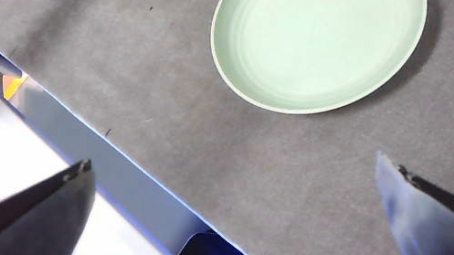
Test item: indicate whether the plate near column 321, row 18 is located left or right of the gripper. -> It's right for the plate near column 321, row 18.
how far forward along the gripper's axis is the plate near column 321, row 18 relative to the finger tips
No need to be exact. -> Estimated 11 inches.
